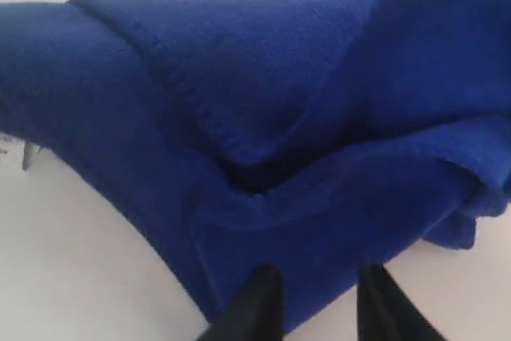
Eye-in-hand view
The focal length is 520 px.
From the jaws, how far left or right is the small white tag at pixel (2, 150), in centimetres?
That's 11.8 cm left.

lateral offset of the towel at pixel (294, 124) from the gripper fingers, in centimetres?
Approximately 0.8 cm left.

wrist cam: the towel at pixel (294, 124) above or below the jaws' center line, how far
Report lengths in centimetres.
Roughly 2.1 cm up.

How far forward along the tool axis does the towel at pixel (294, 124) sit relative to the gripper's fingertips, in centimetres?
Roughly 7.4 cm ahead of the tips.

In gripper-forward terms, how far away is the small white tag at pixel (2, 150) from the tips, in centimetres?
Still 8.6 cm.

